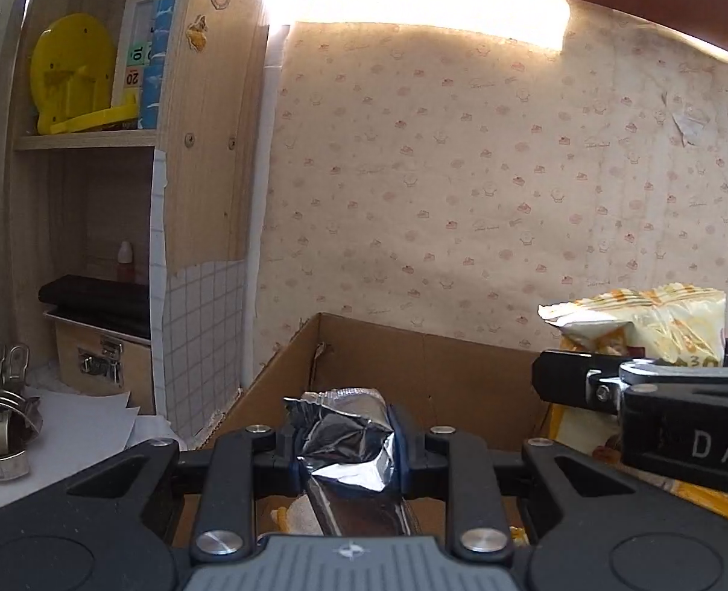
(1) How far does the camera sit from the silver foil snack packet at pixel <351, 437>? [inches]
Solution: approximately 4.6 in
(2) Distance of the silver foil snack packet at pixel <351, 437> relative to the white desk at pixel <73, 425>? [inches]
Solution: approximately 13.6 in
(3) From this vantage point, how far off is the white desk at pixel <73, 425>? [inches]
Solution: approximately 13.1 in
